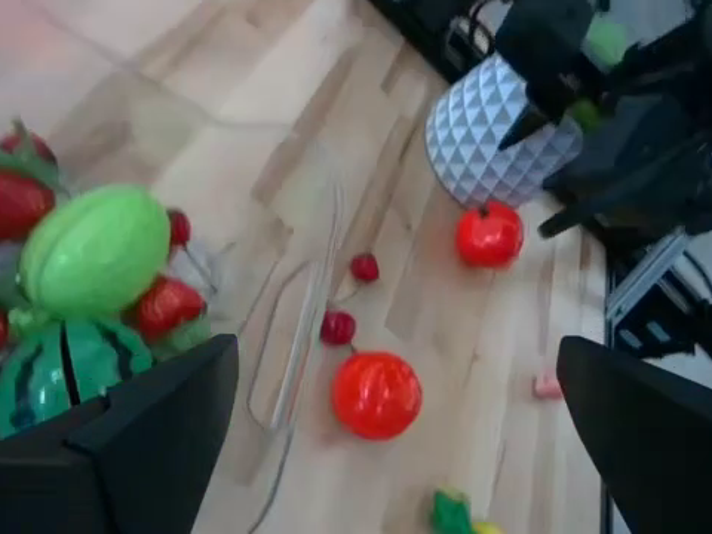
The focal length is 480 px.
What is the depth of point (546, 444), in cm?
41.0
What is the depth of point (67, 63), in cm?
26.7
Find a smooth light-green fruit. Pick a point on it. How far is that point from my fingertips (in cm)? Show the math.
Where the fingertips would meet: pixel (401, 356), depth ≈ 11.0 cm
Smooth light-green fruit: pixel (98, 248), depth ≈ 20.2 cm
Ahead = object depth − fingertip depth = 20.2 − 11.0 = 9.2 cm
Right of the fingertips ≈ -12.0 cm
Down from the fingertips ≈ -2.9 cm
Total distance = √(ahead² + right² + down²) = √(9.2² + (-12.0)² + (-2.9)²) = 15.4 cm
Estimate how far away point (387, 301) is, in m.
0.353
